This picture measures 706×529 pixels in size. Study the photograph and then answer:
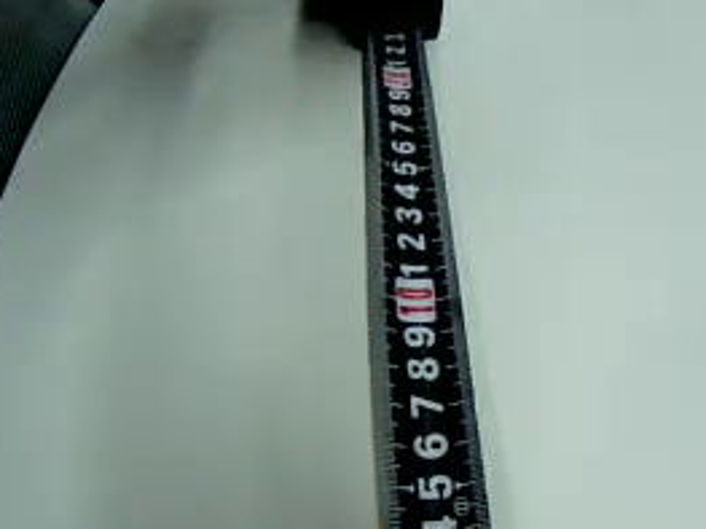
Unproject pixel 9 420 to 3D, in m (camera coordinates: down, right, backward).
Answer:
(0.048, -0.129, -0.177)

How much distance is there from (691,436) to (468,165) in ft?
0.371

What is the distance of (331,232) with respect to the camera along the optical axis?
185 mm

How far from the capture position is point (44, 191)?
0.242 metres

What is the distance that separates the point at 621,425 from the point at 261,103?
186 millimetres

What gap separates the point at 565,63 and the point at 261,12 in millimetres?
160

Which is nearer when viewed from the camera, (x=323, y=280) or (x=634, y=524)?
(x=634, y=524)

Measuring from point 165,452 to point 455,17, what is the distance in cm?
21.5

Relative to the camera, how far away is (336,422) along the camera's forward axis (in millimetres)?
149

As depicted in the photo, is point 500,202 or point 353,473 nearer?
point 353,473

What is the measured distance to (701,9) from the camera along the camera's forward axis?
23.1 cm

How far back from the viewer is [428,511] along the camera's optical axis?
0.113 meters

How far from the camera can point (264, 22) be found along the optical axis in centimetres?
27.5

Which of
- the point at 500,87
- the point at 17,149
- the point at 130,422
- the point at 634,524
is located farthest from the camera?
the point at 17,149

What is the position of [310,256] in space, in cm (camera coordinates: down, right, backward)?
(-0.3, -1.4, -18.2)

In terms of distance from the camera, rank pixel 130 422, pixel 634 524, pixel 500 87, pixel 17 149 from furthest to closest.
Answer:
pixel 17 149
pixel 500 87
pixel 130 422
pixel 634 524

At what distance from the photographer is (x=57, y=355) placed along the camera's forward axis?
0.186 m

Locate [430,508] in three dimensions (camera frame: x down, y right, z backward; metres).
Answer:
(0.053, 0.016, -0.114)

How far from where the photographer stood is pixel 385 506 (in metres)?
0.134

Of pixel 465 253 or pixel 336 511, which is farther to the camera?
pixel 465 253

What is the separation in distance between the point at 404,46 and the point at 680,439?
17.7cm

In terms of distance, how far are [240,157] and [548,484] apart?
16.1cm

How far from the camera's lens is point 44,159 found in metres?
0.257
